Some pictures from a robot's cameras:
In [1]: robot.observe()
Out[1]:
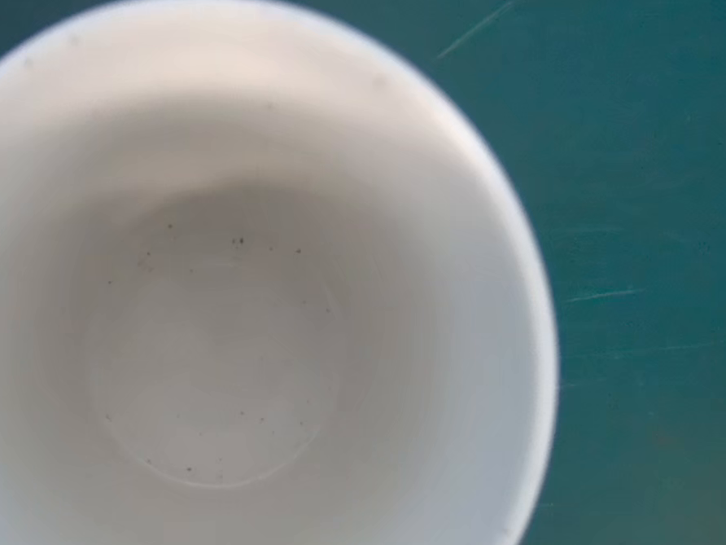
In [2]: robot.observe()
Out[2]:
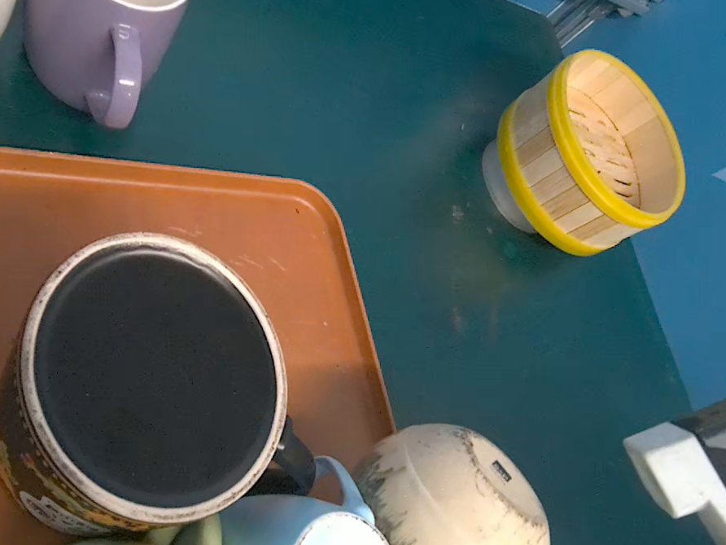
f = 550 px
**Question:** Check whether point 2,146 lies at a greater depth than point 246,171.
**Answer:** no

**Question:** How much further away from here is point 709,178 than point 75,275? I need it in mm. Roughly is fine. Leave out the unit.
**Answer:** 556

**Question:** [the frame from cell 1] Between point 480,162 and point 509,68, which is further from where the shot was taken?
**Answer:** point 509,68

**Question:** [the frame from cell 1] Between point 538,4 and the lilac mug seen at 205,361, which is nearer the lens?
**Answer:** lilac mug seen at 205,361

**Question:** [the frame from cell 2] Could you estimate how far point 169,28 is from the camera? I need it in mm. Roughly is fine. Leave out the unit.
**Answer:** 299

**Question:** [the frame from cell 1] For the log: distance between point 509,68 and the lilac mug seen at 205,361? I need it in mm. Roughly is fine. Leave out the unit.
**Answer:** 112

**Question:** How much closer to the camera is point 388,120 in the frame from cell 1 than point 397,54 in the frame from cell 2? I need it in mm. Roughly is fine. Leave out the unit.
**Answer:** 508

